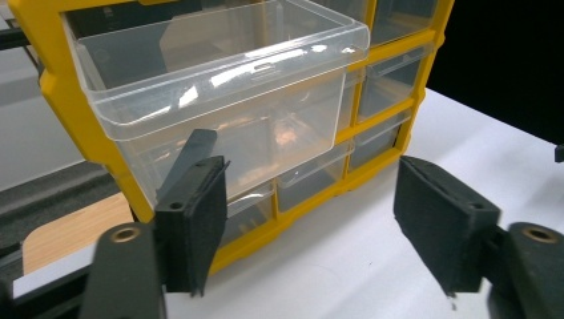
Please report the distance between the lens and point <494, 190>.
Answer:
I'd estimate 43.5 cm.
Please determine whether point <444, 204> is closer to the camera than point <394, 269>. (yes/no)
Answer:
yes
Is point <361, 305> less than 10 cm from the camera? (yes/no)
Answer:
no
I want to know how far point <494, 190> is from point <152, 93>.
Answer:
It comes to 50.4 cm.
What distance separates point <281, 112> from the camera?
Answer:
Looks like 15.0 cm.
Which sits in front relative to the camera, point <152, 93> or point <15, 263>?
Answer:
Pretty sure it's point <152, 93>.
